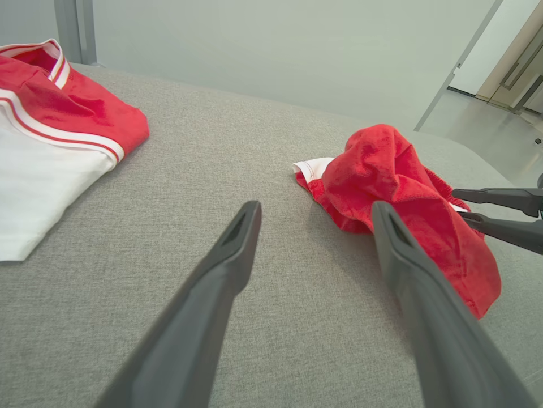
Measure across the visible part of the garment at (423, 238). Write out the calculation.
Actual span: about 19.1 cm
Opposite edges: (344, 152), (487, 308)
Span in the image = sqrt((487 - 344)^2 + (308 - 152)^2) = 212 px
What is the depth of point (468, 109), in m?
2.759
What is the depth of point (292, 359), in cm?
18.8
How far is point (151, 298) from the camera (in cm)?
17.6
